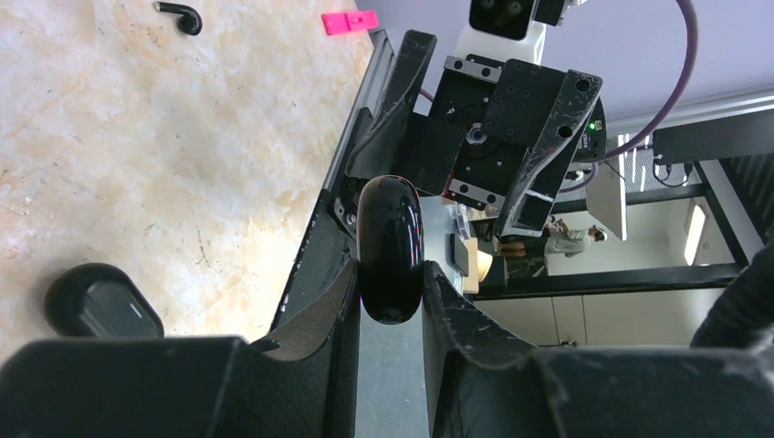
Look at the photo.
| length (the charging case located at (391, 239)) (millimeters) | 52 |
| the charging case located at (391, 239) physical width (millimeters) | 23 |
